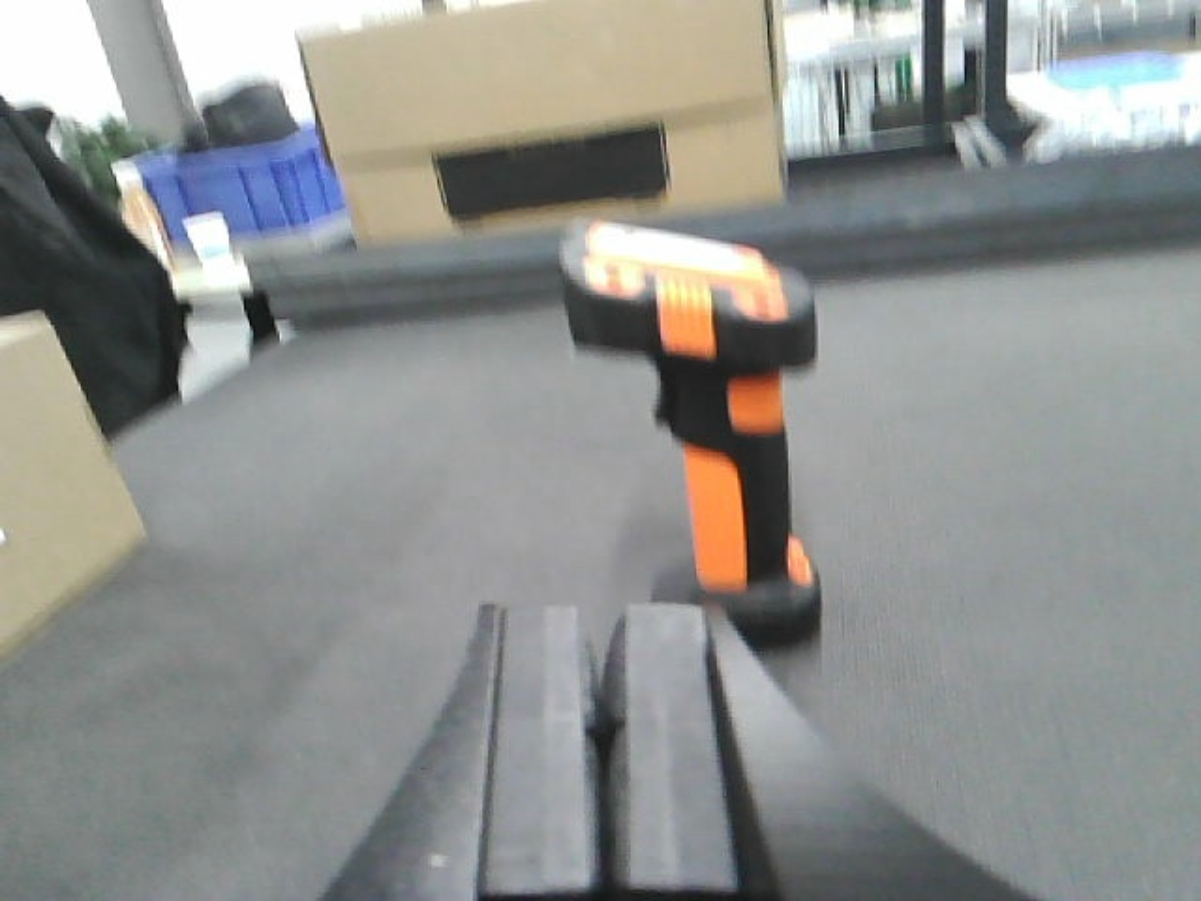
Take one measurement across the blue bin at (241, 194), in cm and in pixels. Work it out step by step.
Actual size: about 16.9 cm
Opposite edges: (233, 148), (248, 235)
Size in pixels = sqrt((248 - 233)^2 + (235 - 148)^2) = 88 px
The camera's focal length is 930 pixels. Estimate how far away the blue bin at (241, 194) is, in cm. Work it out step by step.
Depth = focal length * actual size / size in pixels = 930 * 16.9 / 88 = 178.6 cm
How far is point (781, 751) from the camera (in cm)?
8.4
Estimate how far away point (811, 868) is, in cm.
6.8
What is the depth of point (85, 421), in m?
0.594
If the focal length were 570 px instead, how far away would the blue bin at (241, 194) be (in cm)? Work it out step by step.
Depth = focal length * actual size / size in pixels = 570 * 16.9 / 88 = 109.5 cm
